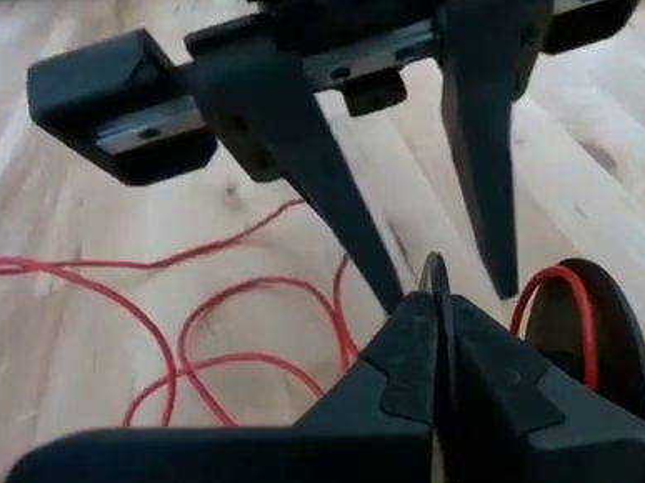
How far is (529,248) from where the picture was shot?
221mm

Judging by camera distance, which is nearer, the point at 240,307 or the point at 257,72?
the point at 257,72

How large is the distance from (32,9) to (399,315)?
540 millimetres

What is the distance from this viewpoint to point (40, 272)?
24.6cm

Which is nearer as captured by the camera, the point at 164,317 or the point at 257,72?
the point at 257,72

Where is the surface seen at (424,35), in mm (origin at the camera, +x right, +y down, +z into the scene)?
(30, -62, 157)

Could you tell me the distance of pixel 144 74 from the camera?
146mm

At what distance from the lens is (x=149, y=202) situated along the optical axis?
274 mm

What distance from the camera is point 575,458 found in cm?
4.6

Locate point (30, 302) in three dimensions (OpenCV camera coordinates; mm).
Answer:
(-117, 24, 234)

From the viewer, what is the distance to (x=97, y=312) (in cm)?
22.5

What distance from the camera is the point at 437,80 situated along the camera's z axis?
0.34 meters

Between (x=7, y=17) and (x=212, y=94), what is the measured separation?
0.46m

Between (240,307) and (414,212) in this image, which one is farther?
(414,212)

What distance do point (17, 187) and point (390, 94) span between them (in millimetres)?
213

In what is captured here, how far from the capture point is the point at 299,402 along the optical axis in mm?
184

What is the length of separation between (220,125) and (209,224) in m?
0.11

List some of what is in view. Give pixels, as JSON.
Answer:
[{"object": "spool", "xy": [617, 348]}]
